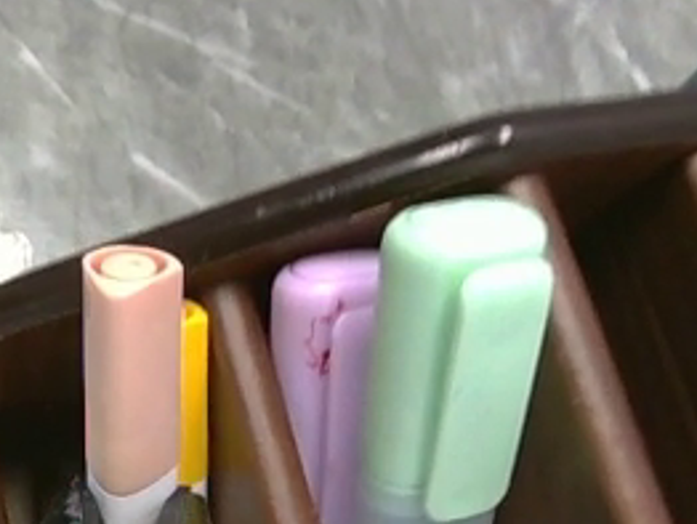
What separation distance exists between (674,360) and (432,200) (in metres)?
0.053

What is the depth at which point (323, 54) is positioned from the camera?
33.2 centimetres

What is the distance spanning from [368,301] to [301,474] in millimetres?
28

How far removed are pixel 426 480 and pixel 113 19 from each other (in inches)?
8.00

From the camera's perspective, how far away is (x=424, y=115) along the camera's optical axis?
1.105 ft

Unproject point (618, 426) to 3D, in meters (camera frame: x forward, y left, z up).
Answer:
(0.152, -0.037, -0.023)

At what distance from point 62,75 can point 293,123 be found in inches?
2.72

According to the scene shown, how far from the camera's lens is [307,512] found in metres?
0.157

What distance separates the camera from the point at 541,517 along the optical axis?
0.161 m

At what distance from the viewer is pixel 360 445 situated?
15.9 cm

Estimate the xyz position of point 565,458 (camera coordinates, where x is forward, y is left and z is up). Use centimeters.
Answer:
(15.5, -3.1, -2.8)

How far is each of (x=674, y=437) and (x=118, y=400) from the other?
0.101 meters

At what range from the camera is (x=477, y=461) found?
6.04 inches

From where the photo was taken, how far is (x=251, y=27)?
12.83 inches

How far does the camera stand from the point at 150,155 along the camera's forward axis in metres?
0.295

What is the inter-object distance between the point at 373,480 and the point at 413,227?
39 millimetres

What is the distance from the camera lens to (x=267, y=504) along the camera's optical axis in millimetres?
157

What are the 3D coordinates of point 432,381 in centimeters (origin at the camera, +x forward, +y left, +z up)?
(14.6, -1.1, -1.7)
